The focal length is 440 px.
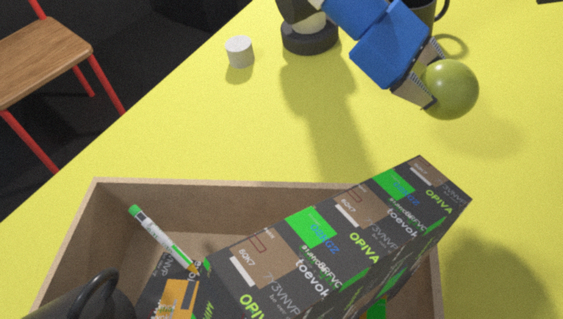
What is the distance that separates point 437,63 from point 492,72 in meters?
0.264

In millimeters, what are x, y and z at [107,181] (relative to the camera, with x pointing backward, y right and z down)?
(-539, -212, 26)

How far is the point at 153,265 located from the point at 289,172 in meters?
0.230

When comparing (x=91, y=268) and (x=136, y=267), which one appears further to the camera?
(x=136, y=267)

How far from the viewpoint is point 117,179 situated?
21.19 inches

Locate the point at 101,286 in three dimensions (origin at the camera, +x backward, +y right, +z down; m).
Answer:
(-0.433, -0.176, 0.124)

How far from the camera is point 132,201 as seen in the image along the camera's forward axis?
0.566 metres

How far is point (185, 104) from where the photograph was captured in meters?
0.787

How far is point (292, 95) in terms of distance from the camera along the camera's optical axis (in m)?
0.765

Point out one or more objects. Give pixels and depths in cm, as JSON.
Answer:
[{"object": "cylinder", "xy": [240, 51], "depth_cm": 79.9}, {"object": "mug", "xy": [97, 306], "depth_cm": 39.5}, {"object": "marker", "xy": [162, 239], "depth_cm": 49.3}]

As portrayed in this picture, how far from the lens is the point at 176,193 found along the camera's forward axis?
538 mm

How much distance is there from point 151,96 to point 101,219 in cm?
32.5

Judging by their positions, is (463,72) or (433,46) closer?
(463,72)

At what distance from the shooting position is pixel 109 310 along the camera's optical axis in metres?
0.403

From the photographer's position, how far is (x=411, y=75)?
50.0 centimetres

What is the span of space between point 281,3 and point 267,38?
10.3cm

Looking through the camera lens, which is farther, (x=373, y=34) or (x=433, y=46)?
(x=433, y=46)

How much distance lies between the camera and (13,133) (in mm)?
2198
